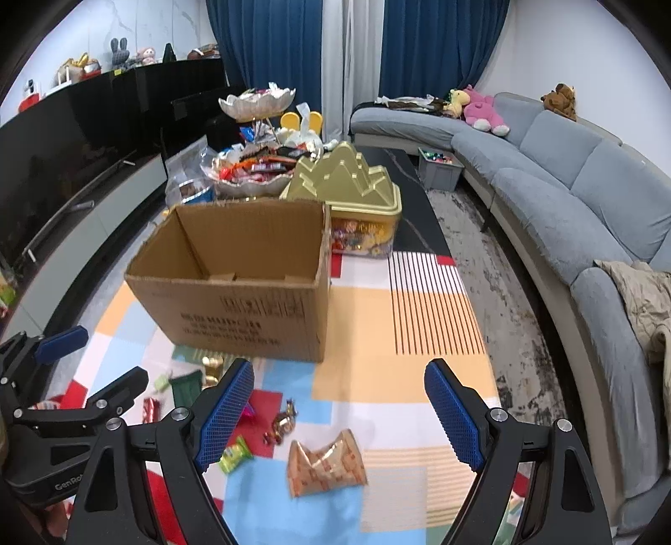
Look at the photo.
Check whether the distance from the camera to the tan-orange bag located at (325, 463) is below 34 centimetres. Answer yes or no. Answer: Yes
what depth is the point at (408, 211) at
Give it in cm. Answer: 59.6
What's the z-distance of the gold mountain-shaped tin located at (348, 185) from the camera? Give it in cm. Answer: 38.7
Camera distance of the point at (346, 110)? Give it in cm. Answer: 208.0
Compare the depth of the point at (522, 297) and the point at (421, 78); which is closer to the camera? Answer: point at (522, 297)
Which one is farther, camera-wise: the point at (489, 207) or the point at (391, 208)? Answer: point at (489, 207)
quick q: the point at (450, 242) under 70 centimetres from the cam? Answer yes or no. Answer: No
Between the point at (522, 297) and the gold mountain-shaped tin located at (348, 185), what's the distance? Give it in cm. Answer: 98.6
